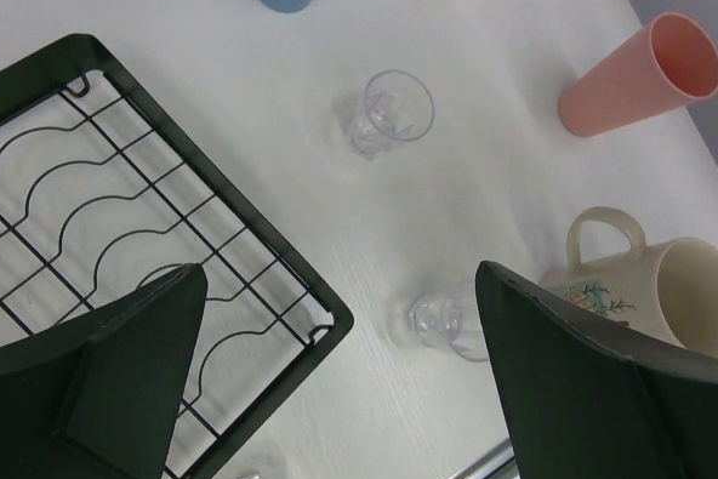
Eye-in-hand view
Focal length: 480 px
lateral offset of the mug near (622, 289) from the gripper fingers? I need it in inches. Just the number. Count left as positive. -8.7
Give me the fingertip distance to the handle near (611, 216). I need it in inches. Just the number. 12.4
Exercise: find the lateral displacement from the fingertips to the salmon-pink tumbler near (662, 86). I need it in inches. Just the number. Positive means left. -11.3
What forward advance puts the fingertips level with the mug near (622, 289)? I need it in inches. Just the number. 4.4
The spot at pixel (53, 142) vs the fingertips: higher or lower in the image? Higher.
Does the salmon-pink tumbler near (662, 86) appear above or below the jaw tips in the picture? Above.
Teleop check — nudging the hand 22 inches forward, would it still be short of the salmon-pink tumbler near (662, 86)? No.
